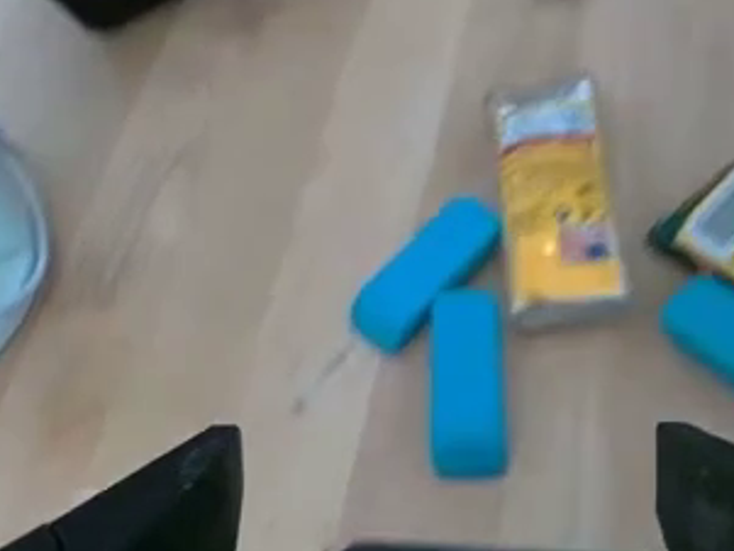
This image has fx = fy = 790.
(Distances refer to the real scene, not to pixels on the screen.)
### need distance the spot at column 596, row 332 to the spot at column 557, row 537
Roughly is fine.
3 inches

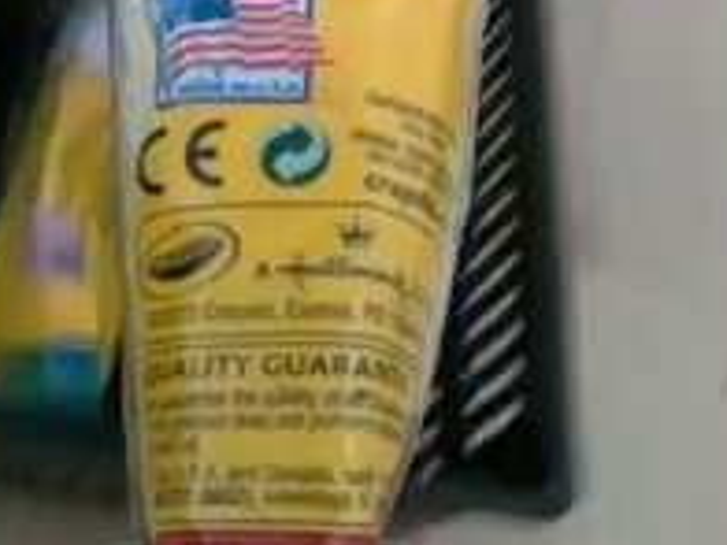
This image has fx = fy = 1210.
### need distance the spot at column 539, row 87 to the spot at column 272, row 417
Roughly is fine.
5 inches

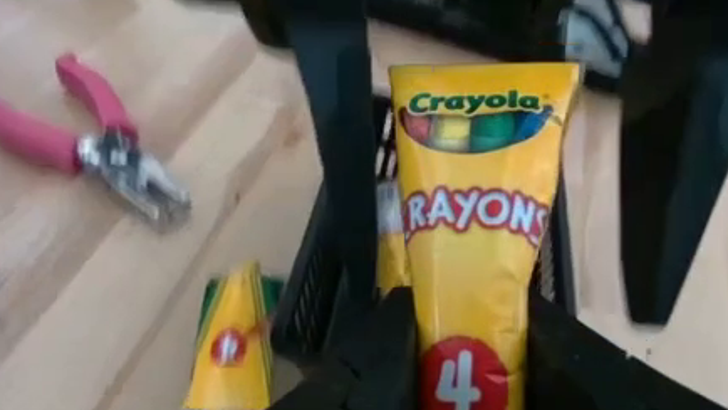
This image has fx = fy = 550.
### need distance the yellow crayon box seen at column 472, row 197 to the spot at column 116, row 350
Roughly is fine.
8 inches

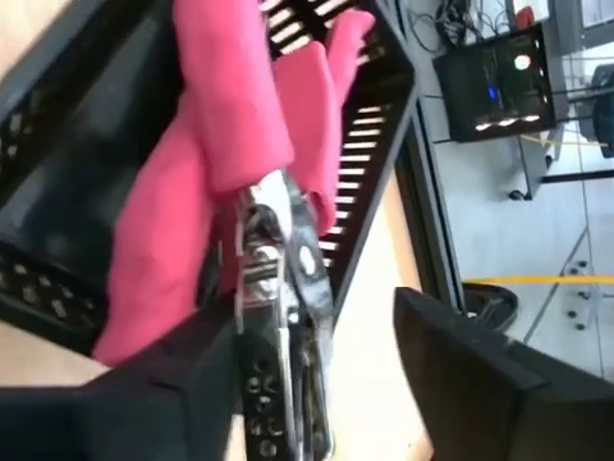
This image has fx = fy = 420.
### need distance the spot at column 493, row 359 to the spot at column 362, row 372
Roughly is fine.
8 inches

